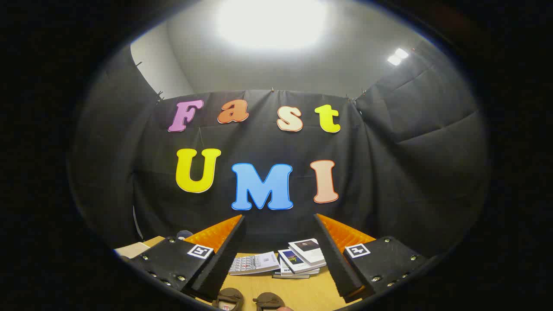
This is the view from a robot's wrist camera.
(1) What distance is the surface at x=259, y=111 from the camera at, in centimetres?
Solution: About 92.6 centimetres from the camera.
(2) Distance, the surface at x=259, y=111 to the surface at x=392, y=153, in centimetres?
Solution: It's about 91.0 centimetres.
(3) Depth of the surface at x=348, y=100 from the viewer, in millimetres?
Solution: I'd say 1022 millimetres.
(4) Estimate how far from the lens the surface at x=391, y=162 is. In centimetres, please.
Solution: Around 63.3 centimetres.
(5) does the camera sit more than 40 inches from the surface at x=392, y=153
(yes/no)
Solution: no
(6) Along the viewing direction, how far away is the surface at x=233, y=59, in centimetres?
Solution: The surface at x=233, y=59 sits about 144.7 centimetres away.
